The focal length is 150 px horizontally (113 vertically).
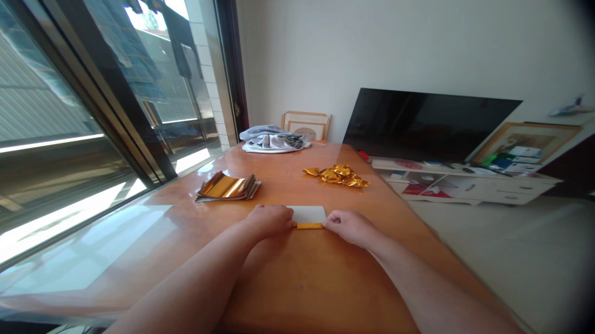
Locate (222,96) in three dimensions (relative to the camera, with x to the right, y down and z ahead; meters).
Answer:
(-0.610, -0.796, 1.189)

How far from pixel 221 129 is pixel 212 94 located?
1.205 ft

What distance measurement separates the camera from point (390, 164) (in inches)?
56.78

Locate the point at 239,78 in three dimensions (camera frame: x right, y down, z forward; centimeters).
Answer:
(-46.0, -96.0, 115.0)

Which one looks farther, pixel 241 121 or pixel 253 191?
pixel 241 121

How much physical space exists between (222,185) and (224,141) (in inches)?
50.96

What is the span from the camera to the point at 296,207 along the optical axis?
411mm

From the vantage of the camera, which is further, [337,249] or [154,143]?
[154,143]

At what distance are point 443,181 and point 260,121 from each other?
7.146 ft

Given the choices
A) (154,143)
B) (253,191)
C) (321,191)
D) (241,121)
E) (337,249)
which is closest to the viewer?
(337,249)

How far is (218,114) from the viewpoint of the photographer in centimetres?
136.2

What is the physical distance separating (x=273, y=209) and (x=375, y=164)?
1376 millimetres

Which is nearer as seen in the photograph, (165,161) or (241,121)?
(165,161)

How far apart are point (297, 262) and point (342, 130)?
142.5 cm

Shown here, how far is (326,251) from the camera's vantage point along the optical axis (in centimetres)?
30.4

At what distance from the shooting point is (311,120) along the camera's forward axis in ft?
5.075

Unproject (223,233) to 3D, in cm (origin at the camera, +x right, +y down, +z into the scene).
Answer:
(-11.8, 13.1, 23.3)

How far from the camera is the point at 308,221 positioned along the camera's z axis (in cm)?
37.4

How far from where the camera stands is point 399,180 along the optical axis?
1520 millimetres

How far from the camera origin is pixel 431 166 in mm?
1509

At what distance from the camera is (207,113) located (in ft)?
9.300

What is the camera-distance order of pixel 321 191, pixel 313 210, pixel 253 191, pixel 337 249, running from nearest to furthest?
pixel 337 249, pixel 313 210, pixel 253 191, pixel 321 191

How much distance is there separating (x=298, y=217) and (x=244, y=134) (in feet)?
2.799
